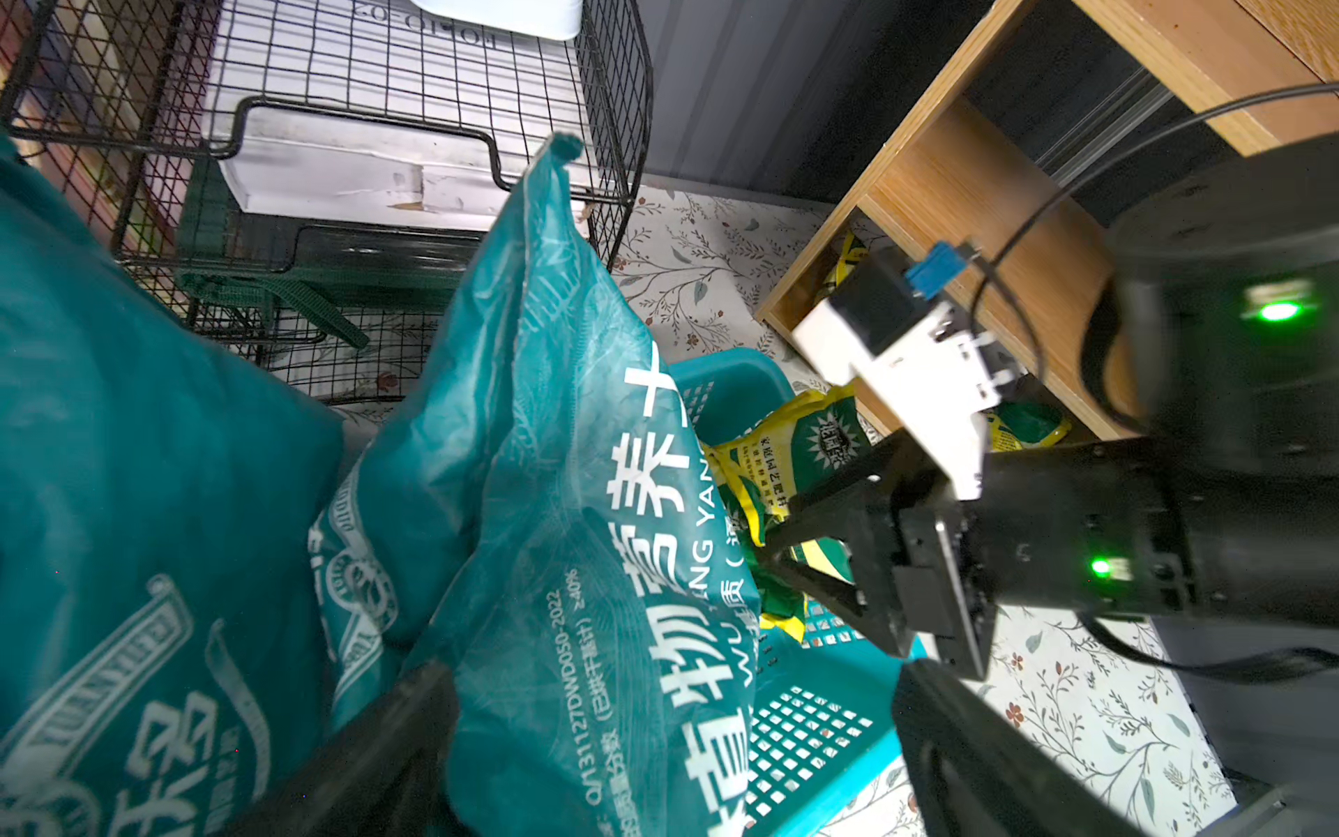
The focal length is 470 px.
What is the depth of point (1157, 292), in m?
0.113
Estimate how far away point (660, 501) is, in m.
0.175
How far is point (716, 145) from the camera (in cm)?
56.1
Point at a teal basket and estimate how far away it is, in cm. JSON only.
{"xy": [825, 736], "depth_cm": 29.7}
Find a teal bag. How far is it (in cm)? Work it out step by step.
Pixel: (527, 547)
Opposite edges: (312, 534), (711, 476)
Size in the image = √((711 - 312)² + (534 - 476)²) = 403 px
Actual size ≈ 12.5 cm
Depth = focal length × actual size / size in the image = 470 × 12.5 / 403 = 14.6 cm
